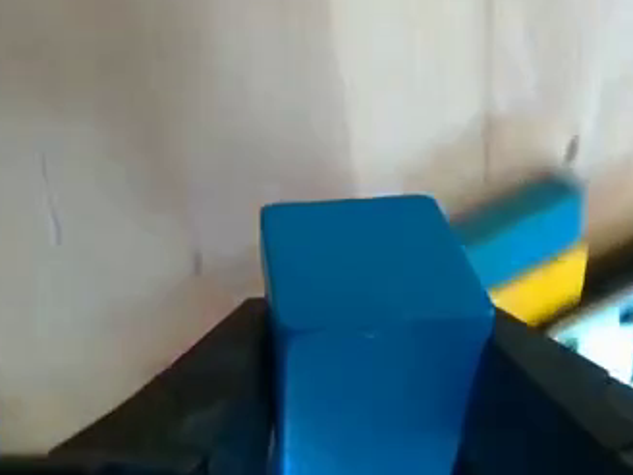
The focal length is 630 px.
Work out which of the surface at (541, 153) and the surface at (253, 419) is closer to the camera.
surface at (253, 419)
Find the distance between the surface at (576, 280) and the camera. (in millimeters) Leave out the unit.
232
How far is the surface at (211, 91) from where the picture was taken? (in millimeters) Leave out the unit.
150
Depth to the surface at (558, 367), please. (in millimeters) Leave out the unit.
77
how far away is the surface at (8, 122) from the camera in this shot
(in millimeters) Leave out the unit.
133
